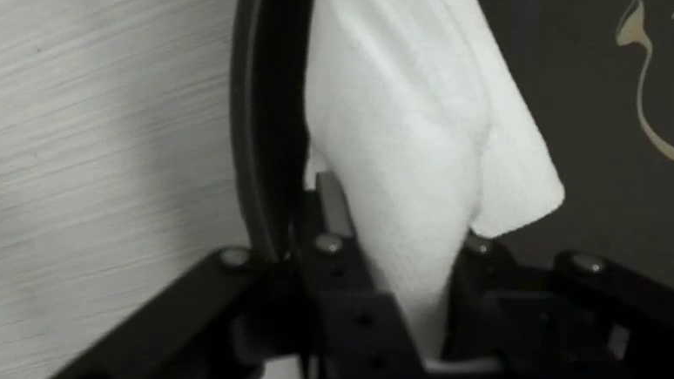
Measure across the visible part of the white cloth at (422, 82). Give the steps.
True size: about 5.0 cm
Opposite edges: (307, 130), (499, 51)
Size in pixels = sqrt((499 - 307)^2 + (130 - 51)^2) = 208 px
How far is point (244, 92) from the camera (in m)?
0.178
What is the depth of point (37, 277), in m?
0.277
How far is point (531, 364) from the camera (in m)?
0.093
